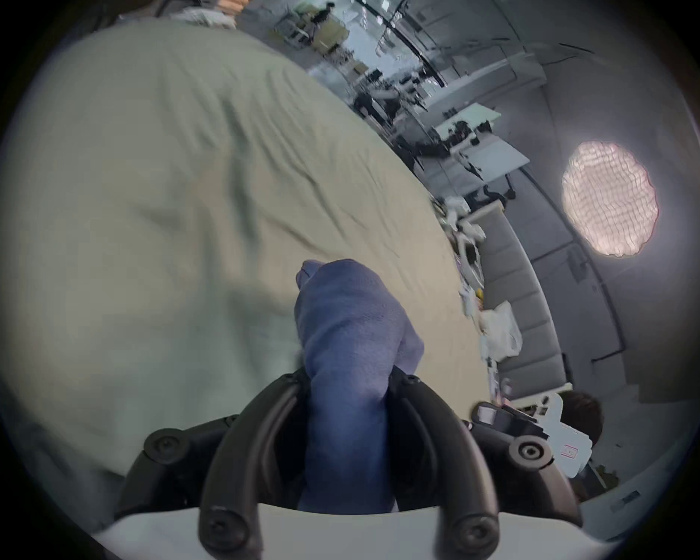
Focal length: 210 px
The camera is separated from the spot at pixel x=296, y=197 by 26.2 cm.
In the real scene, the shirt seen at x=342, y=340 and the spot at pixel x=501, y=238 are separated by 134.3 cm, point to point.
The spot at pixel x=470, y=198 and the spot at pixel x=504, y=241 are 203.9 cm apart.
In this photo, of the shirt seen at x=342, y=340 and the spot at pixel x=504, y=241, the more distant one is the spot at pixel x=504, y=241.
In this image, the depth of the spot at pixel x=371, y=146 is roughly 65.3 cm.
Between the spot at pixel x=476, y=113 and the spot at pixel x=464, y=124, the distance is 166.2 cm.
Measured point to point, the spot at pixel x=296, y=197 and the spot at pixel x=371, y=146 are 55.4 cm apart.
